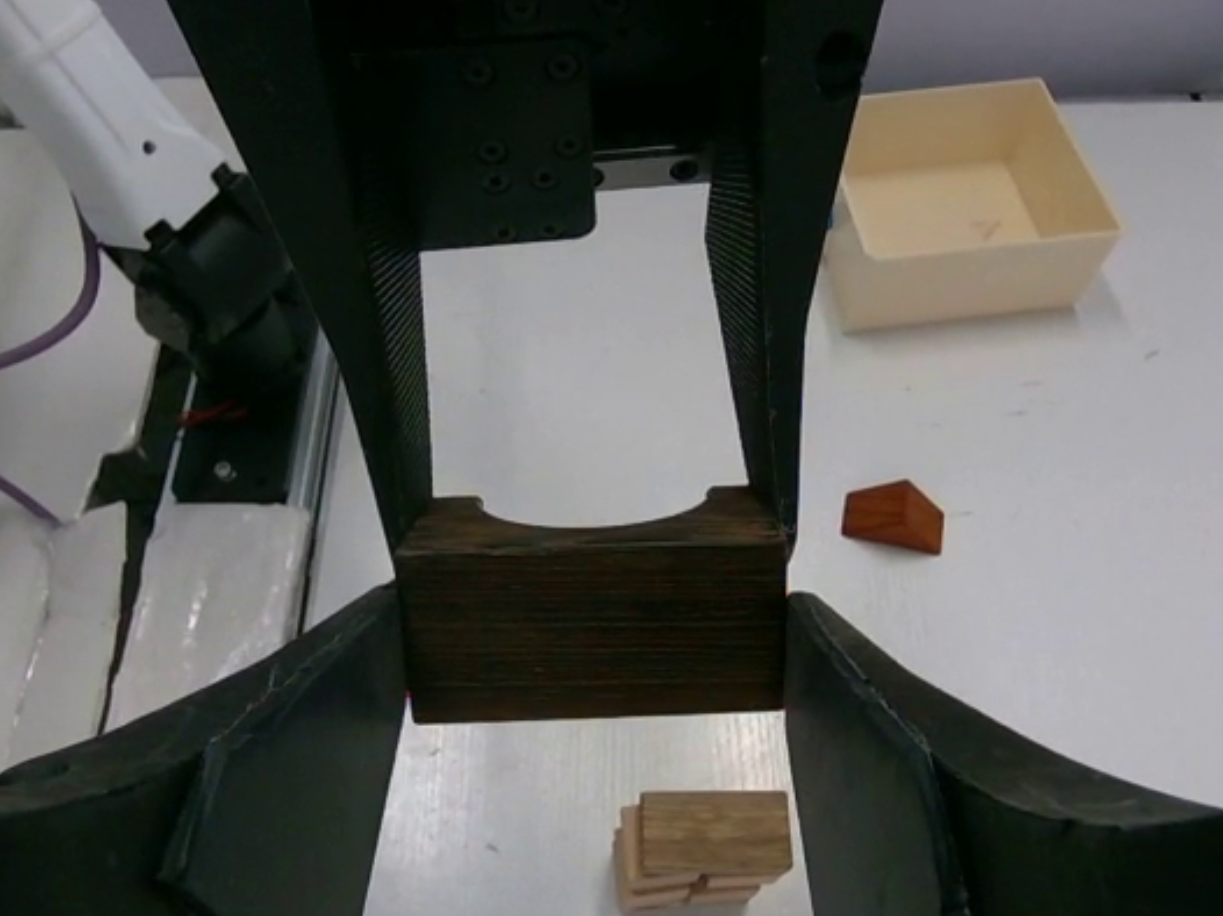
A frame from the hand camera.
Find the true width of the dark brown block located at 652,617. Maybe 0.030m.
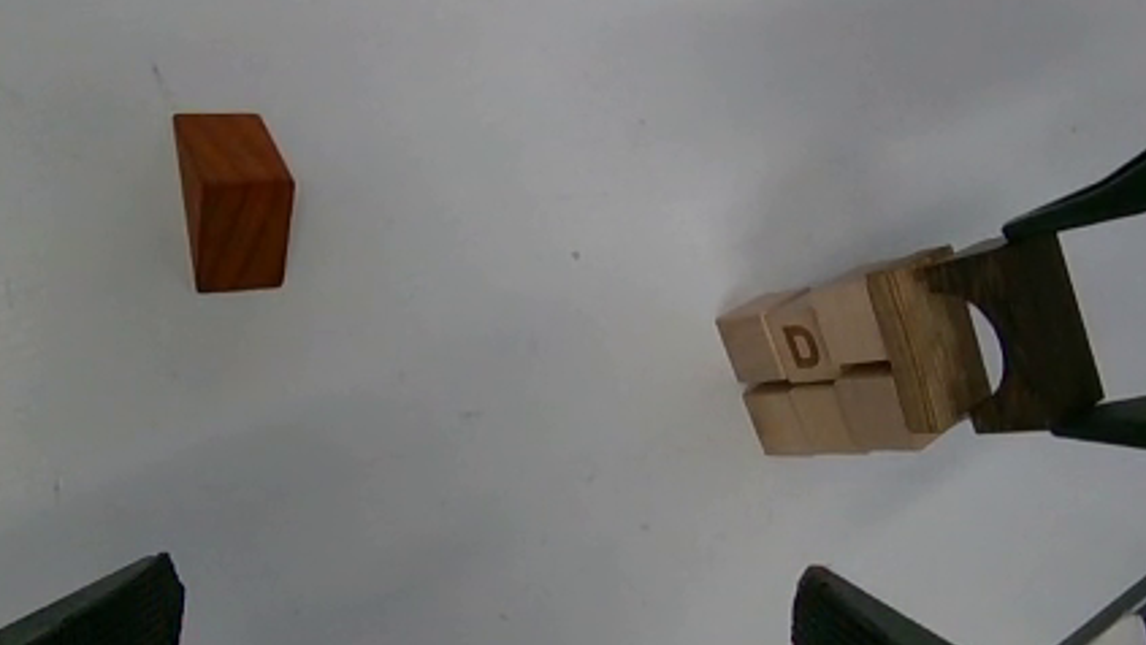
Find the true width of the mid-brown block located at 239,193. Maybe 0.035m.
